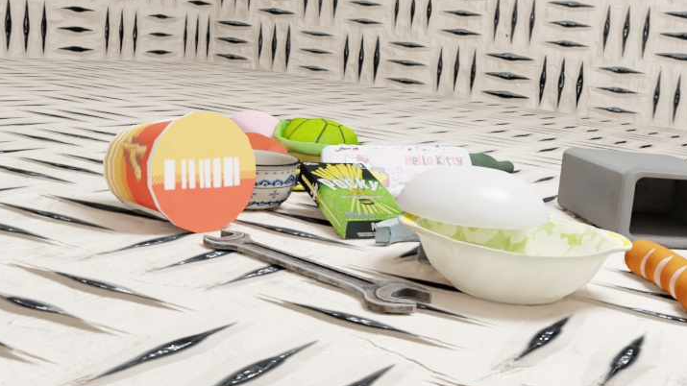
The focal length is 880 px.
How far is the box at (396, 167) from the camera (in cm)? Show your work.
Opposite edges: (320, 161), (470, 161)
Actual size across the line of sight ≈ 19.4 cm
Apparent size = 470 − 320 = 150 px
Distance from the camera = focal length × actual size / apparent size = 880 × 19.4 / 150 = 113.8 cm
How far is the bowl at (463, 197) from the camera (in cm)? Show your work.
Opposite edges: (397, 196), (548, 212)
Actual size across the line of sight ≈ 14.7 cm
Apparent size = √((548 − 397)² + (212 − 196)²) = 152 px
Distance from the camera = focal length × actual size / apparent size = 880 × 14.7 / 152 = 85.1 cm
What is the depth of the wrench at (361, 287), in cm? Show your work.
Opposite edges: (203, 236), (426, 304)
Actual size across the line of sight ≈ 21.4 cm
Apparent size = √((426 − 203)² + (304 − 236)²) = 233 px
Distance from the camera = focal length × actual size / apparent size = 880 × 21.4 / 233 = 80.8 cm
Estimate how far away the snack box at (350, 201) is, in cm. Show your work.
Opposite edges: (307, 162), (372, 238)
Actual size across the line of sight ≈ 11.6 cm
Apparent size = √((372 − 307)² + (238 − 162)²) = 100 px
Distance from the camera = focal length × actual size / apparent size = 880 × 11.6 / 100 = 102.1 cm
